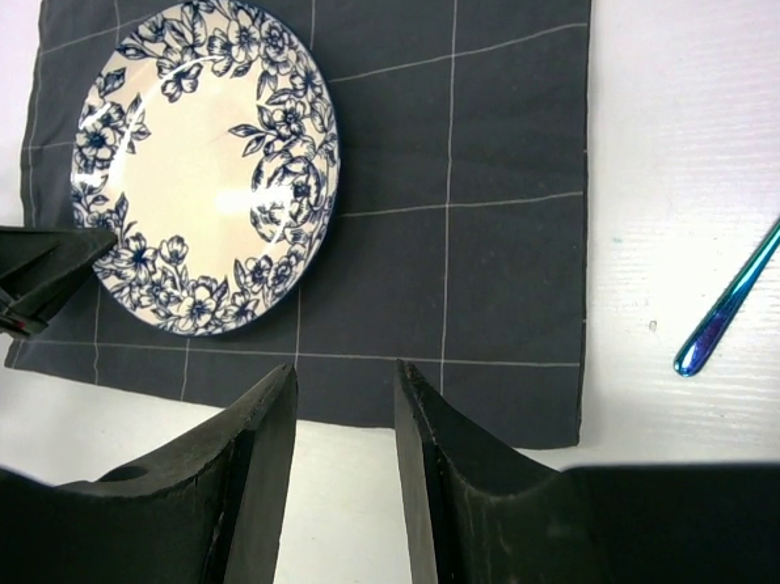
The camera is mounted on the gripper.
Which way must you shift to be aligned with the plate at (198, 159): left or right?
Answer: Easy: left.
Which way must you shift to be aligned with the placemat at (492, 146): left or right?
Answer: Easy: right.
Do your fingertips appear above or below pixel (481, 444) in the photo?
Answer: In the photo, the fingertips are above pixel (481, 444).
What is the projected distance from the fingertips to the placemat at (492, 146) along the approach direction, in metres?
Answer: 0.162 m.
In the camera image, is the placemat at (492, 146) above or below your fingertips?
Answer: The placemat at (492, 146) appears above the fingertips in the camera image.
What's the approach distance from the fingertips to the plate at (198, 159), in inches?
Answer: It's 9.2 in.
